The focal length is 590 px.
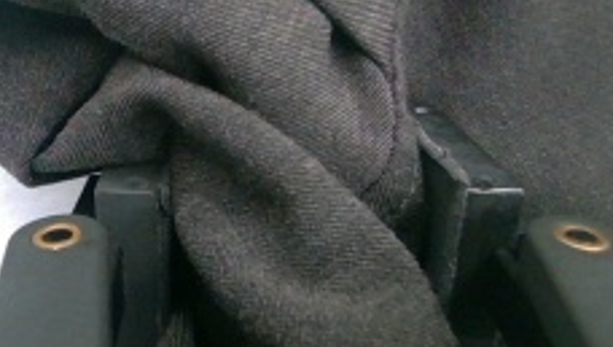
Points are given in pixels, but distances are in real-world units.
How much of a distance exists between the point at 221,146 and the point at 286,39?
16mm

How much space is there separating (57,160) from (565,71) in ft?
0.261

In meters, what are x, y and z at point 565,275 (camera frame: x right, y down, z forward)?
(0.028, 0.011, 0.068)

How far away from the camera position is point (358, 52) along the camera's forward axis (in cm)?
8.2

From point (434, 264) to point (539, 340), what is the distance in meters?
0.017

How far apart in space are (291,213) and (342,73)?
21 mm

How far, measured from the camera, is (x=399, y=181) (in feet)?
0.278

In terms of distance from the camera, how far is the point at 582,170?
0.101 metres

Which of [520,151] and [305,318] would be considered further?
[520,151]

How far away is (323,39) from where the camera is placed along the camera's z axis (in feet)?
0.256

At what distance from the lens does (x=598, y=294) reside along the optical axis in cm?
6.6

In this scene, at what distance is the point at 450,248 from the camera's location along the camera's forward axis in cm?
8.1

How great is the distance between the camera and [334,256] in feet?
0.245

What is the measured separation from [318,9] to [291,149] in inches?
0.79

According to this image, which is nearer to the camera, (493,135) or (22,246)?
(22,246)

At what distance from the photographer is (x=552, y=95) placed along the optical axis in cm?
9.8

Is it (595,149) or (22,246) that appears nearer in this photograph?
(22,246)

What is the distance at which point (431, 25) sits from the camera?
0.096 m

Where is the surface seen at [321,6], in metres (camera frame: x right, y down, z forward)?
(0.002, -0.022, 0.078)

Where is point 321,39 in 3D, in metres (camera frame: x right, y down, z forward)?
(0.002, -0.018, 0.078)
